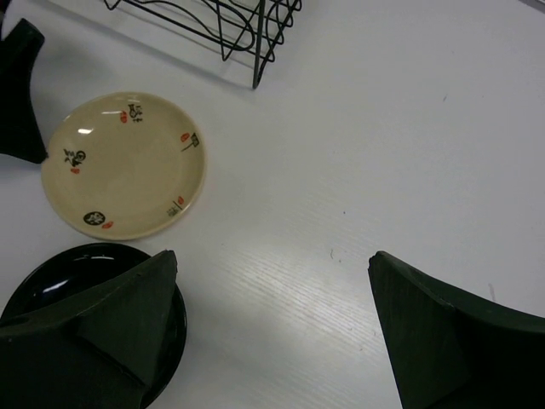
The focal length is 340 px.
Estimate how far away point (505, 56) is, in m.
0.440
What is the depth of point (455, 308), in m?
0.082
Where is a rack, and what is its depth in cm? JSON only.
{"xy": [249, 23], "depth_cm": 38.8}
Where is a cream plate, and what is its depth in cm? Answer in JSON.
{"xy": [123, 166], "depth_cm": 33.0}
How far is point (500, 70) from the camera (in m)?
0.433
